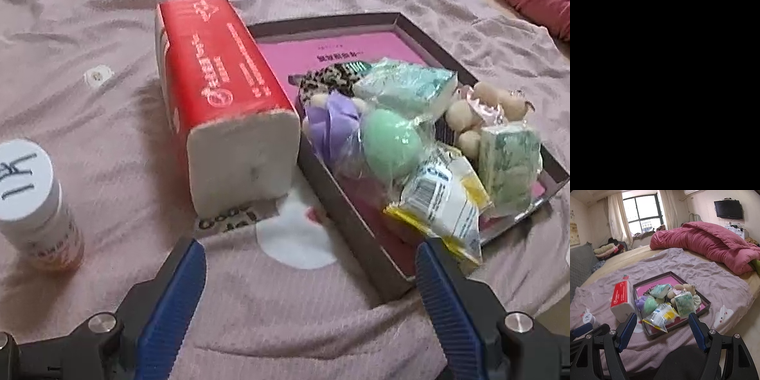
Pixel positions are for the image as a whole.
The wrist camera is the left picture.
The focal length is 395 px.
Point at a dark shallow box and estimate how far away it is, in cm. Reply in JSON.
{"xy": [553, 173], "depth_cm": 34.4}
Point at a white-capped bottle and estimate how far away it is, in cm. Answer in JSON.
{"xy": [26, 202], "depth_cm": 15.9}
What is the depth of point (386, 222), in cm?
28.0
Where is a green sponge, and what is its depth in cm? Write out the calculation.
Location: (390, 144)
Endpoints: (364, 155), (415, 130)
Size in pixels = √((415 - 364)² + (155 - 130)²) = 57 px
Physical size ≈ 4.1 cm
Depth = focal length × physical size / size in pixels = 395 × 4.1 / 57 = 28.4 cm
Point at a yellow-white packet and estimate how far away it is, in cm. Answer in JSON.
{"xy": [444, 202], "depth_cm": 24.0}
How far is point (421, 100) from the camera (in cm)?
29.7
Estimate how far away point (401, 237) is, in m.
0.278
